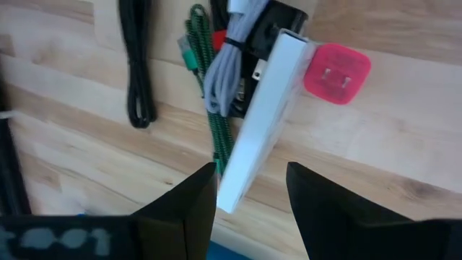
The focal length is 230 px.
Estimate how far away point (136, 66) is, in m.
0.23
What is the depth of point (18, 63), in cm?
33.2
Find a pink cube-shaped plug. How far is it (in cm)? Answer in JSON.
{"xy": [337, 64], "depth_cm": 14.5}
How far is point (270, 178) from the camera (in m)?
0.24
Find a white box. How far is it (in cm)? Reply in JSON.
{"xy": [260, 118], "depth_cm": 12.9}
